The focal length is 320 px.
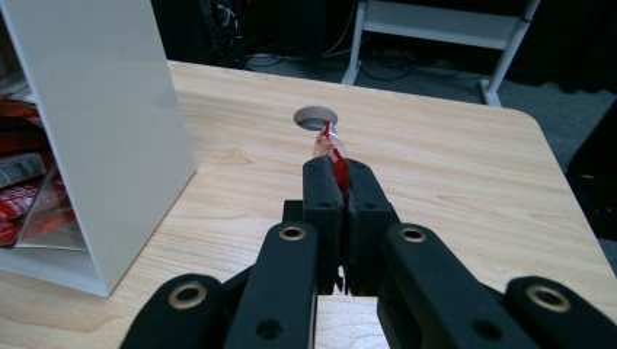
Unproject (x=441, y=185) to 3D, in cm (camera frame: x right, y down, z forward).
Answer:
(12.2, 1.0, 28.7)

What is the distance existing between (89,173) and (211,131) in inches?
6.70

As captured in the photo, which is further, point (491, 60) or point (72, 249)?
point (491, 60)

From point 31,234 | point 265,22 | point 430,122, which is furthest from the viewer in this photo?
point 265,22

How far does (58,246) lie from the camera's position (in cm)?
17.2

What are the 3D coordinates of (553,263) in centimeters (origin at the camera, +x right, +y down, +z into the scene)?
(18.3, 6.7, 23.3)

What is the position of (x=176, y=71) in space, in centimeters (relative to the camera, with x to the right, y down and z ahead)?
(-17.8, -13.9, 42.7)

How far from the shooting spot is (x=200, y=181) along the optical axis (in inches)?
11.11

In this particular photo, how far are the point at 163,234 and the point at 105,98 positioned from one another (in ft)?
0.364

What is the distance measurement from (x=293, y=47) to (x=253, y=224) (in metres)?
1.530

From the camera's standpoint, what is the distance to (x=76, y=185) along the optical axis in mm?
165

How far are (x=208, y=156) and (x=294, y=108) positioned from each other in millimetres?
119

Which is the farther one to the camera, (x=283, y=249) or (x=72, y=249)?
(x=72, y=249)

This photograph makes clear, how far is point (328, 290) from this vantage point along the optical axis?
3.25 inches

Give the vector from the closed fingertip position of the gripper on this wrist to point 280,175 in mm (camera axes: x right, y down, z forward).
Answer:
(-34, -6, 179)

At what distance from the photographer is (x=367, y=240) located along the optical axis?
0.259 ft

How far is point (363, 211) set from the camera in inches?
3.05

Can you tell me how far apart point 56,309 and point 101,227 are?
0.067 metres

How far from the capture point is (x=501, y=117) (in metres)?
0.374

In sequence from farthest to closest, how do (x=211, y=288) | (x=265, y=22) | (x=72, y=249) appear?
(x=265, y=22) > (x=72, y=249) > (x=211, y=288)

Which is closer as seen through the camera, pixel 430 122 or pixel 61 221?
pixel 61 221

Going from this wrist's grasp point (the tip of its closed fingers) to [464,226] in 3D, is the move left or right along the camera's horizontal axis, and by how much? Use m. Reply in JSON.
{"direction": "right", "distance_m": 0.118}

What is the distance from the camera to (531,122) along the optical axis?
367 mm

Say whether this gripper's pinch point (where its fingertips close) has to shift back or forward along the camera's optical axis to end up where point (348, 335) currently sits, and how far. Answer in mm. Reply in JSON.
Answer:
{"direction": "forward", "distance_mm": 80}

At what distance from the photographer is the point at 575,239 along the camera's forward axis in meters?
0.249

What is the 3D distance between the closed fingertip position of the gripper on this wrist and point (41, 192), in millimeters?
143

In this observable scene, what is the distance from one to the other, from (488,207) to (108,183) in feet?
0.940
